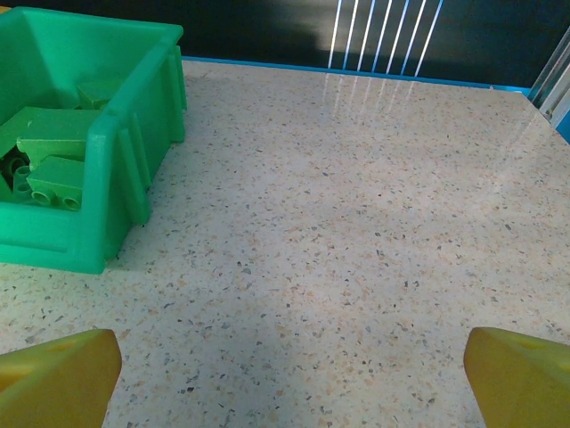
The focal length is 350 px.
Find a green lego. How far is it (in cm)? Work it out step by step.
Pixel: (56, 183)
Endpoints: (51, 205), (59, 157)
Size in pixels = sqrt((59 - 51)^2 + (205 - 157)^2) = 49 px
Physical size ≈ 2.6 cm
Distance = focal length * physical size / size in pixels = 350 * 2.6 / 49 = 18.6 cm
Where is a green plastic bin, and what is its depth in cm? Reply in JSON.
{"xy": [54, 51], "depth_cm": 25.9}
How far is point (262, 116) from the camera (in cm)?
32.3
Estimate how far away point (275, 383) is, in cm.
16.2
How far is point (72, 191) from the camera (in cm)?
17.1
